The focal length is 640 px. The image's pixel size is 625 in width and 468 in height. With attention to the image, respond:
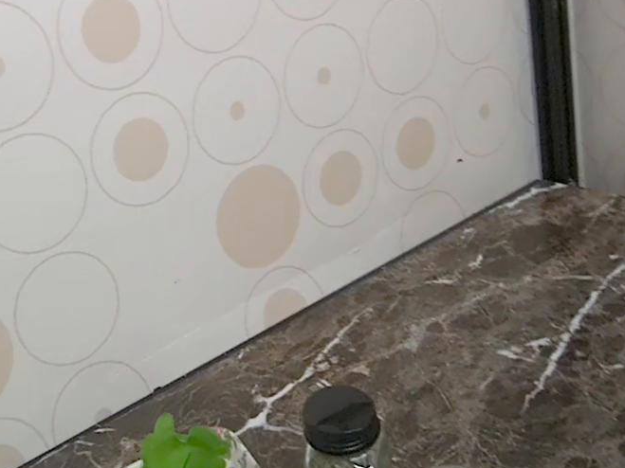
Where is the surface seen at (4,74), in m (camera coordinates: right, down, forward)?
(-0.261, -0.127, 0.490)

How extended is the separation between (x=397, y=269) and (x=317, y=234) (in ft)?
0.299

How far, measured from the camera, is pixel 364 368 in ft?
2.001

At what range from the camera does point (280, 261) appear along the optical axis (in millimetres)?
723

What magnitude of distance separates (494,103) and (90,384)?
584 mm

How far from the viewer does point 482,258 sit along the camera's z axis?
745mm

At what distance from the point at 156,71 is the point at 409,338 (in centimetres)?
32.9

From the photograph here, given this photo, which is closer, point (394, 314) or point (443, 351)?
point (443, 351)

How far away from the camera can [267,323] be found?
71.7 cm

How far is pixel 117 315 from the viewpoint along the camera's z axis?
613mm

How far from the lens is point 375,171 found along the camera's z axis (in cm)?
77.7

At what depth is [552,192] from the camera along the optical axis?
857 mm

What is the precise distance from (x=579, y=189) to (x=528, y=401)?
374 mm

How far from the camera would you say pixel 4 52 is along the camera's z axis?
1.592 feet

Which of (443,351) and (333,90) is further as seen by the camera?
(333,90)

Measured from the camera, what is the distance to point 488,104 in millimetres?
862

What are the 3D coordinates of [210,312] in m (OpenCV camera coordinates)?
(-0.112, 0.077, 0.680)

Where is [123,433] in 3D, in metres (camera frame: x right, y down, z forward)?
(-0.171, 0.167, 0.567)

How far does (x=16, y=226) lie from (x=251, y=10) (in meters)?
0.306

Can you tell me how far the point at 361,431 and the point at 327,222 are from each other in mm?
383
